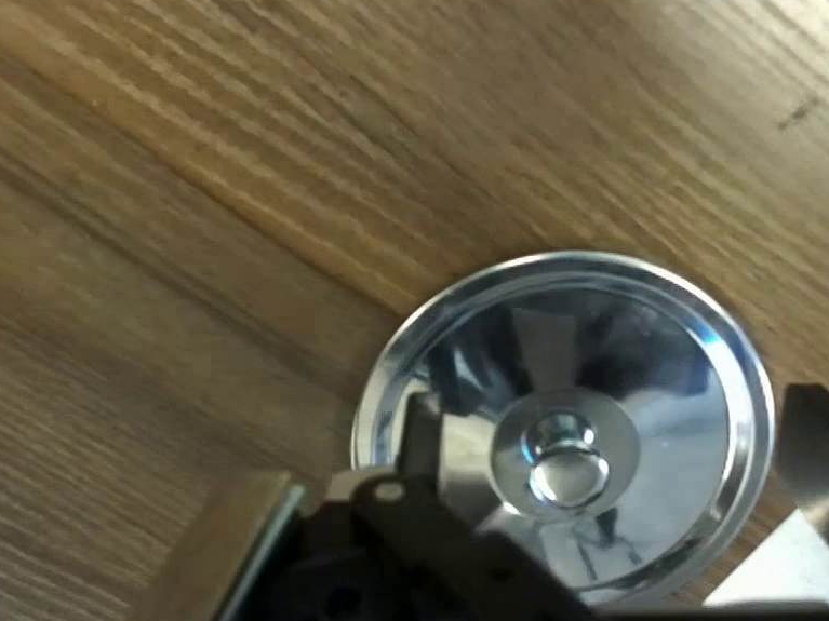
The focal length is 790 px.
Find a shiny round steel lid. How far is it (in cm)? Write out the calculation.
Position in the image: (590, 367)
Edge pixels: (415, 312), (751, 508)
Span in pixels = √((751 - 415)² + (508 - 312)²) = 389 px
True span ≈ 9.2 cm
Distance = focal length · true span / span in pixels = 790 · 9.2 / 389 = 18.7 cm
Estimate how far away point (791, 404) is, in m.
0.159
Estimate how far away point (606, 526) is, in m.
0.189
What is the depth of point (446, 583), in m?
0.099
